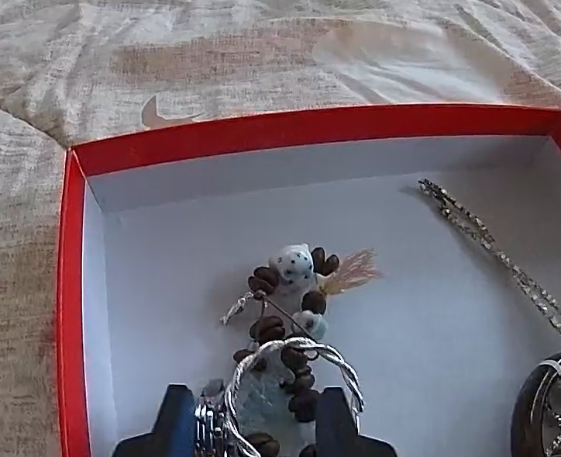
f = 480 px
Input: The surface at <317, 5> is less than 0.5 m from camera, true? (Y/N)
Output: Y
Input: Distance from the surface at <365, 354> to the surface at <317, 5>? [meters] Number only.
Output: 0.209
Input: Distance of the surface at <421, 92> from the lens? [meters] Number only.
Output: 0.233
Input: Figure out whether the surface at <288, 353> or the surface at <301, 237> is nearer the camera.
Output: surface at <288, 353>
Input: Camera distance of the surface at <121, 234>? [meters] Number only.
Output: 0.170
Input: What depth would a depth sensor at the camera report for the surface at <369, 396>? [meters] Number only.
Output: 0.145
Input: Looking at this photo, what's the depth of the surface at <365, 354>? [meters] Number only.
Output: 0.153
